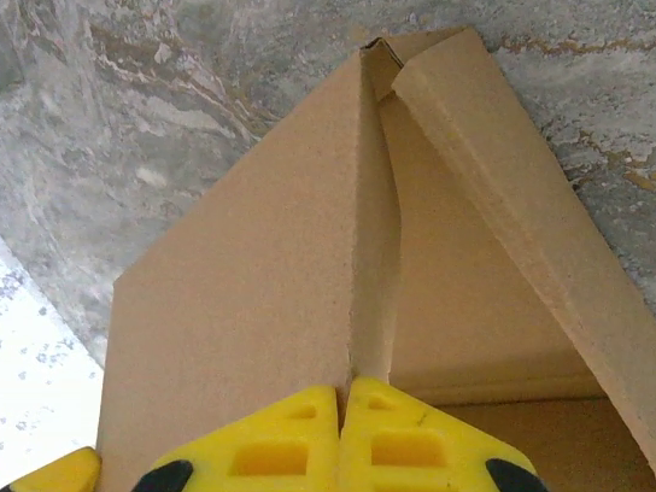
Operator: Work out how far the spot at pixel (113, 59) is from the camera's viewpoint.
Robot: 27.4 cm
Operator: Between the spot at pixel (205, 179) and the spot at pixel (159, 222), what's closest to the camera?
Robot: The spot at pixel (205, 179)
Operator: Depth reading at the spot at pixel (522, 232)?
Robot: 11.9 cm
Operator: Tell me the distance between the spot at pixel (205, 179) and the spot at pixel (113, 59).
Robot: 8.8 cm
